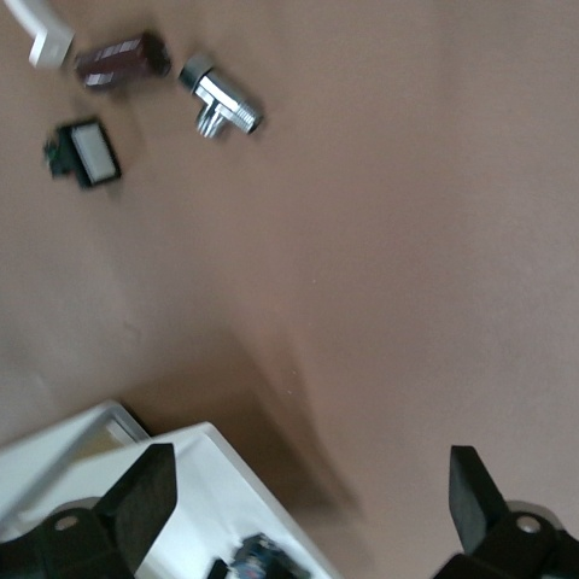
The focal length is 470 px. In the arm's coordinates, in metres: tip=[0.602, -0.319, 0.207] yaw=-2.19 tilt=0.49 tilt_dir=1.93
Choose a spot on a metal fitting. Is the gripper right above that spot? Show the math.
Metal fitting: pixel (226, 105)
Where the gripper would land: (407, 248)
Error right in the image ≈ -0.123 m
Error up in the image ≈ 0.099 m
Image right, in the arm's axes = (cos(yaw), sin(yaw)) = (cos(-2.19), sin(-2.19)) = (-0.580, -0.814)
Image up, in the arm's axes = (-sin(yaw), cos(yaw)) = (0.814, -0.580)
Move = error right × image right + error up × image up = -0.123 × (-0.580, -0.814) + 0.099 × (0.814, -0.580) = (0.152, 0.043) m
Goal = tip + move = (0.602, -0.319) + (0.152, 0.043) = (0.754, -0.276) m
Distance to move = √(0.152² + 0.043²) = 0.158 m
Lined up (within 0.02 m)? 0.158 ≥ 0.02, so no
